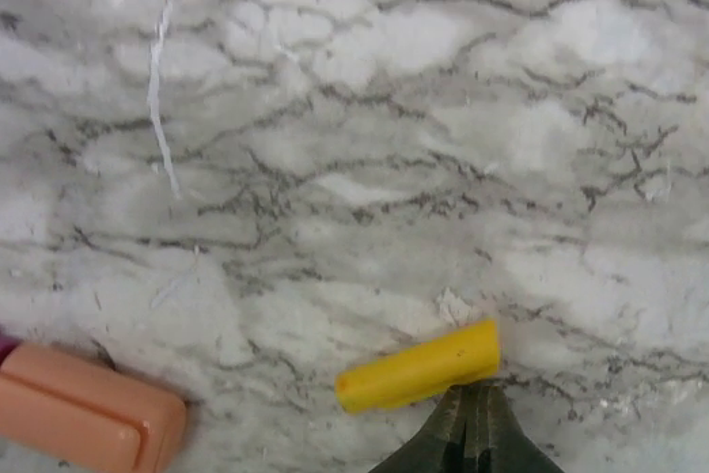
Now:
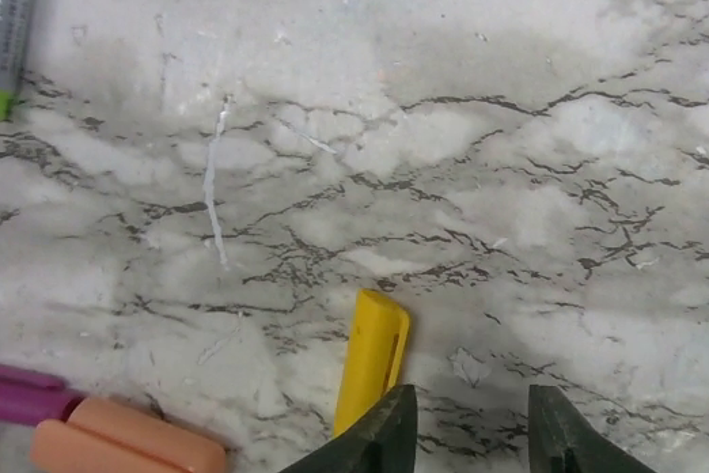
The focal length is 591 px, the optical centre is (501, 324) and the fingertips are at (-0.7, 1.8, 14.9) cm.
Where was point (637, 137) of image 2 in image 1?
[650, 46]
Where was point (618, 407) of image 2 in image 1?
[622, 354]
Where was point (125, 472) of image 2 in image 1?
[71, 428]
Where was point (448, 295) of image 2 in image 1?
[434, 228]
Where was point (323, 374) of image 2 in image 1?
[294, 318]
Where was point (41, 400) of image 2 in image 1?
out of view
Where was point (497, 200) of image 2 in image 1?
[489, 118]
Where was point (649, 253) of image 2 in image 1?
[661, 181]
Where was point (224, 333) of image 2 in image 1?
[179, 272]
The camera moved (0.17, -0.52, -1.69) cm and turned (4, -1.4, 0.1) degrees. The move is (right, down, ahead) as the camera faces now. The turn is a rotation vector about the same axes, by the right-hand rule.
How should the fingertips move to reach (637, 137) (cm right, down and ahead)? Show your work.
Match in image 1: (650, 46)
Lens distortion: small
Without the rotation = (650, 46) rotated by (-4, 1.4, -0.1) degrees = (660, 93)
Shift in y = 93 - 137 = -44 px
Pixels from centre = 93 - 324 = -231 px
Depth = (focal length * move down - pixels from centre * move ahead) / shift = (591 * (-0.52) - (-231) * (-1.69)) / (-44) = (-307.32 - 390.39) / (-44) = -697.71 / (-44) = 15.9 cm
Right of the camera = (x - centre x) * depth / focal length = (637 - 501) * 15.9 / 591 = 3.7 cm
Down from the camera = (y - centre y) * depth / focal length = (137 - 324) * 15.9 / 591 = -5.0 cm
Offset = (right, down, depth) - fingertips = (3.7, -5.0, 15.9) - (-0.7, 1.8, 14.9) = (4.4, -6.8, 1.0) cm
Would closing now pinch that exact spot? no
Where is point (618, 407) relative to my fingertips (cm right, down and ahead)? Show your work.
Match in image 1: (622, 354)
Lens distortion: small
Without the rotation = (622, 354) rotated by (-4, 1.4, -0.1) degrees = (638, 396)
Shift in x = 638 - 618 = 20 px
Pixels from centre = 638 - 501 = 137 px
Depth = (focal length * move right - pixels from centre * move ahead) / shift = (591 * 0.17 - 137 * (-1.69)) / 20 = (100.47 - (-231.53)) / 20 = 332 / 20 = 16.6 cm
Right of the camera = (x - centre x) * depth / focal length = (618 - 501) * 16.6 / 591 = 3.3 cm
Down from the camera = (y - centre y) * depth / focal length = (407 - 324) * 16.6 / 591 = 2.3 cm
Offset = (right, down, depth) - fingertips = (3.3, 2.3, 16.6) - (-0.7, 1.8, 14.9) = (4.0, 0.5, 1.7) cm
Would closing now pinch that exact spot? maybe
